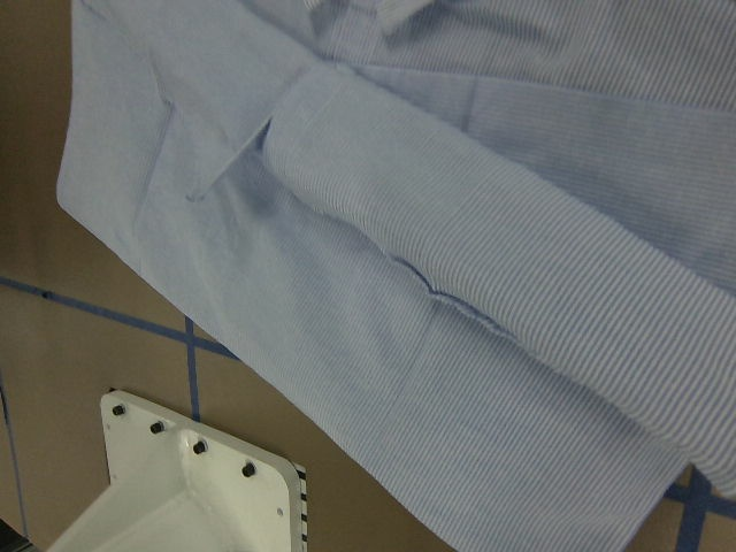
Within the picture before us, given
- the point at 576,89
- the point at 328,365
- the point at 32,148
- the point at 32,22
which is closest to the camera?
the point at 576,89

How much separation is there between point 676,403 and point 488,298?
0.293ft

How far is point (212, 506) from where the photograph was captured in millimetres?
485

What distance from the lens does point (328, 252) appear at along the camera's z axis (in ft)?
1.190

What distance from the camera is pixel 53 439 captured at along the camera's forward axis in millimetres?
655

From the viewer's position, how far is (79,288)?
553mm

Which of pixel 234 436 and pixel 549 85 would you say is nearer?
pixel 549 85

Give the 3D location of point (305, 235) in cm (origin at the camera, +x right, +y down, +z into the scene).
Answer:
(-4.4, -2.7, 36.9)

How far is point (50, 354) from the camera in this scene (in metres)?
0.617

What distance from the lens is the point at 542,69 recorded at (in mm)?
274

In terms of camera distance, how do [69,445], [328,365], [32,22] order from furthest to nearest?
[69,445]
[32,22]
[328,365]

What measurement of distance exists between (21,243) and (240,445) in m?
0.368

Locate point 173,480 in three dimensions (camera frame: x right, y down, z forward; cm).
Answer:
(-17.9, 18.8, 48.5)

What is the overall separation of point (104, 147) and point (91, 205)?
2.31 inches

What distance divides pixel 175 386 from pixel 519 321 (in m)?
0.363

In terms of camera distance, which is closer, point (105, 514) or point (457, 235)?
point (457, 235)

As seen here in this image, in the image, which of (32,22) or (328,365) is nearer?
(328,365)

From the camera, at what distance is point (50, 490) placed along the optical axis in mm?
690

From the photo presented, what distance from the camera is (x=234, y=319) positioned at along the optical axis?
0.405m

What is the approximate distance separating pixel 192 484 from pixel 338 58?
395 millimetres

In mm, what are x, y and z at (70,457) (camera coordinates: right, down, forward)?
(-360, 221, 640)

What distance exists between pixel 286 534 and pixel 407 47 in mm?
379

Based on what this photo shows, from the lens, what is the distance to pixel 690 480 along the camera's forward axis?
27.6cm
